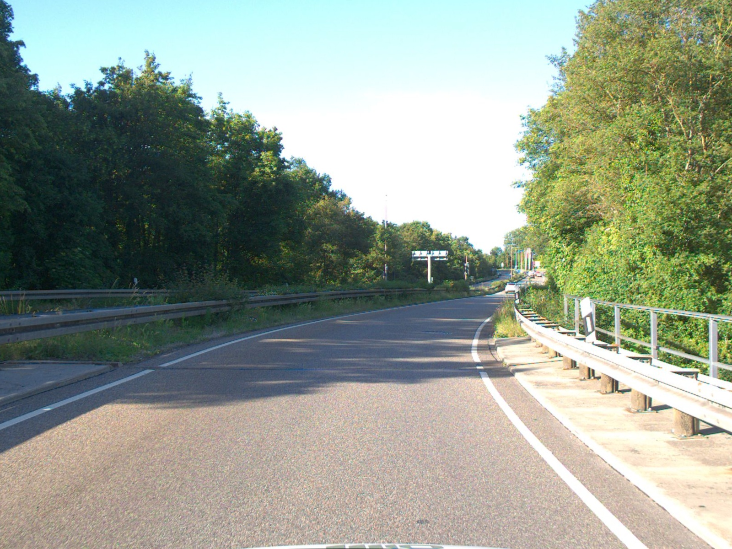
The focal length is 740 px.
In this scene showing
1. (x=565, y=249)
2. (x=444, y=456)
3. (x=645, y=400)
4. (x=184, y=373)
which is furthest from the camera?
(x=565, y=249)

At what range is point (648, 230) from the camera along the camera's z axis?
55.3ft

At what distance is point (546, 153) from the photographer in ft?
110

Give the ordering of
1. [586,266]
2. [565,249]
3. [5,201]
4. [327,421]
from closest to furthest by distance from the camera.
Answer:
[327,421] < [586,266] < [5,201] < [565,249]

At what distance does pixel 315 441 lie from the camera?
22.6 ft

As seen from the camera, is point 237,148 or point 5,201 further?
point 237,148

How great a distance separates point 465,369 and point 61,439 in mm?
7847

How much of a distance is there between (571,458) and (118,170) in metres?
30.2

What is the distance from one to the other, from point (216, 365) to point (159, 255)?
2928 cm

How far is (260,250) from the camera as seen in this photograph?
4922 centimetres

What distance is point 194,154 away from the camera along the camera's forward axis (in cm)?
4027

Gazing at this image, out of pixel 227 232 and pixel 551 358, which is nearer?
pixel 551 358

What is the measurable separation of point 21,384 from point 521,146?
91.7ft

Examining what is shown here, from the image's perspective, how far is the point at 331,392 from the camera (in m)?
9.71

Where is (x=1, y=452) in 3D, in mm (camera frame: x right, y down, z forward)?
(-2958, 1377, 5924)

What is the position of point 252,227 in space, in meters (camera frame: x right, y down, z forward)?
(-7.64, -3.02, 49.41)

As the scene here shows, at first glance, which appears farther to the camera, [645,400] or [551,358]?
[551,358]

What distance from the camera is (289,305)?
2574 cm

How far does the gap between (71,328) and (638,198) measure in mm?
13474

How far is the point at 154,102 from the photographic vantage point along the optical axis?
34.8m

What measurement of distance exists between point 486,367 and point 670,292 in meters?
6.10

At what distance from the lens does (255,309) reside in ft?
67.0

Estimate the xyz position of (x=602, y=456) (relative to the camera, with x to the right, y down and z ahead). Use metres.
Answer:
(2.10, 1.54, 6.64)
